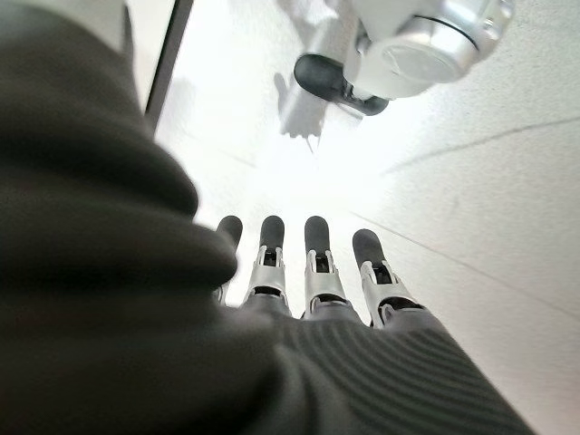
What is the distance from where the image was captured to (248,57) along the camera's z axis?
53.7 centimetres

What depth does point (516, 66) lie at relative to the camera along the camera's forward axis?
45.5 centimetres

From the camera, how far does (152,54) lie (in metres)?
0.455

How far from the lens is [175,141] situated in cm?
58.1

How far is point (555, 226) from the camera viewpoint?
0.488 m

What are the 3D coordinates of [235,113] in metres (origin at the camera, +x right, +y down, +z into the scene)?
(-0.068, -0.221, 0.563)

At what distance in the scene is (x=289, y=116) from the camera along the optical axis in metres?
0.550

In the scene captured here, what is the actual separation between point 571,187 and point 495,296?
0.240m

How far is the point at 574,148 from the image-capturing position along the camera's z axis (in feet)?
1.499

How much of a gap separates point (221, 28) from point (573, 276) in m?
0.829

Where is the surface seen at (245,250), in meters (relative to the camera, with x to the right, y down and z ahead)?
(-0.052, 0.072, 0.621)

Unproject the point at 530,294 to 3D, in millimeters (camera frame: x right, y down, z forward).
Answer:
(515, 147, 520)

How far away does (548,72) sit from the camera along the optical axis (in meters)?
0.445

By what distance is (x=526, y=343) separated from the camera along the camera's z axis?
1.769 feet

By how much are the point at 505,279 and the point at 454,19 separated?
1.762ft

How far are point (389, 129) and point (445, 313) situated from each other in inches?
15.67

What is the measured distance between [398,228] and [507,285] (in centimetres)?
23.3

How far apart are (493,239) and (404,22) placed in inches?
19.27
